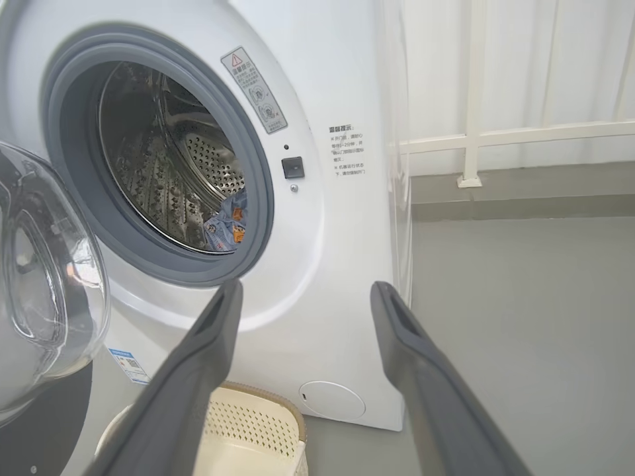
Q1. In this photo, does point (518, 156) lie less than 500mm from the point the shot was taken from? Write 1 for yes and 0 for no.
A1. 0

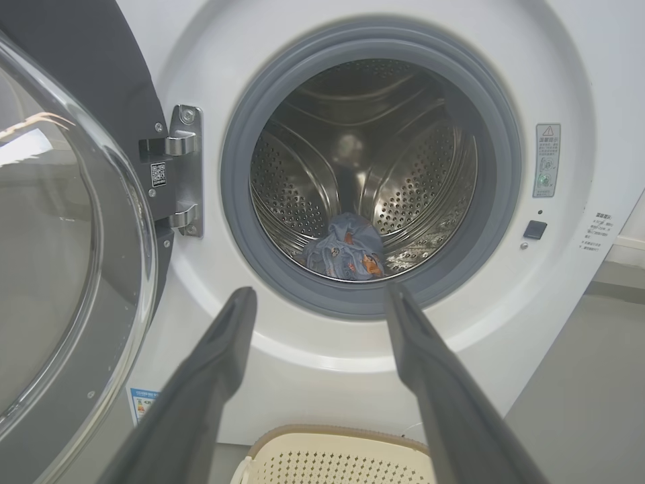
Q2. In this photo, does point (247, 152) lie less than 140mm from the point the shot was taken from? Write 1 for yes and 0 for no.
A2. 0

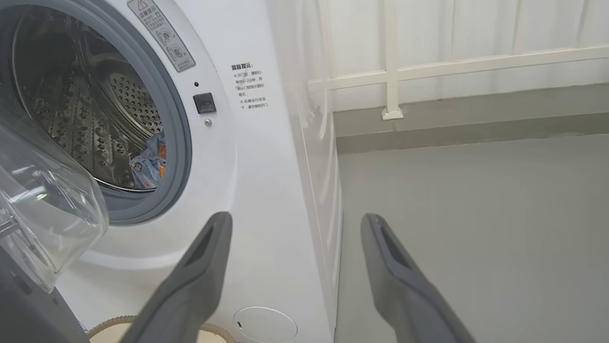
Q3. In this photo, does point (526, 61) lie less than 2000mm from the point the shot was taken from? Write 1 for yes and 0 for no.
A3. 1

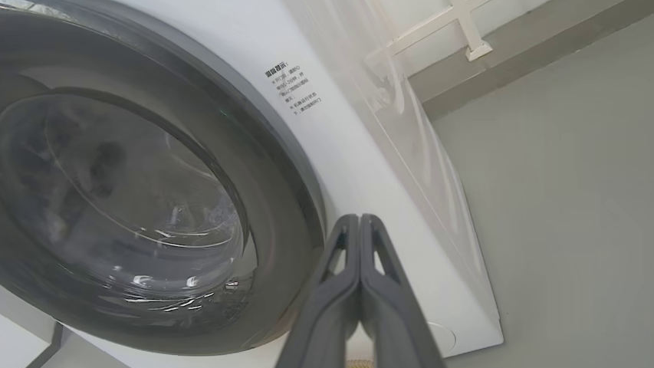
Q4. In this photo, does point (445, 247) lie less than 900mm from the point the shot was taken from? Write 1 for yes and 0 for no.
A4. 1

